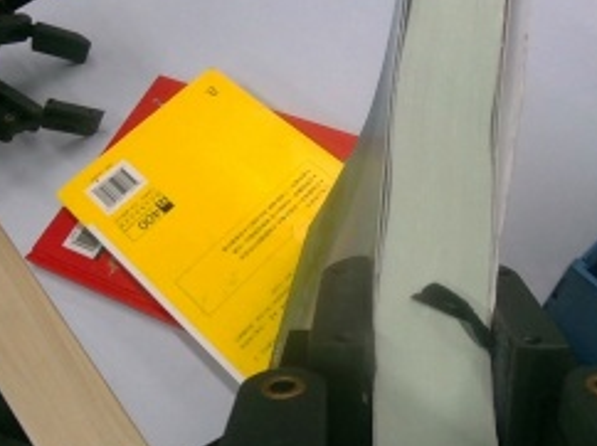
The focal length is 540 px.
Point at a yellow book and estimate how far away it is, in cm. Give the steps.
Location: (198, 198)
Opposite edges: (151, 290), (306, 138)
Size in the image = sqrt((306 - 151)^2 + (290 - 138)^2) = 217 px
True size ≈ 14.1 cm
Distance = focal length * true size / size in the image = 540 * 14.1 / 217 = 35.1 cm
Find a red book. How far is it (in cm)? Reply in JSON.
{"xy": [67, 252], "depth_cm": 36.3}
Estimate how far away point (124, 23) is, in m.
0.47
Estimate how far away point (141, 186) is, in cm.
36.1
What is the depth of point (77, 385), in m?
0.35
